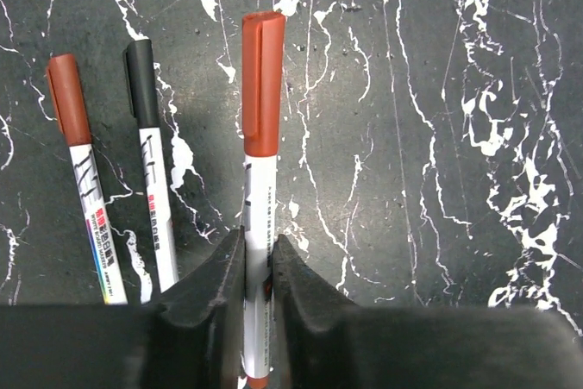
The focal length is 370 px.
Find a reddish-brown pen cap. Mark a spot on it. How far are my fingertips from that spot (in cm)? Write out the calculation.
Where the fingertips would meet: pixel (258, 239), depth: about 14.9 cm
Reddish-brown pen cap: pixel (263, 24), depth: about 9.9 cm
Ahead = object depth - fingertip depth = 9.9 - 14.9 = -5.0 cm
Right of the fingertips: about 0.2 cm
Down from the fingertips: about -6.3 cm
Distance = sqrt(ahead^2 + right^2 + down^2) = sqrt((-5.0)^2 + 0.2^2 + (-6.3)^2) = 8.0 cm
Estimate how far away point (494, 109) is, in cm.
22.8
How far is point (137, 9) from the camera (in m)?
0.182
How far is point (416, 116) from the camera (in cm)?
21.9
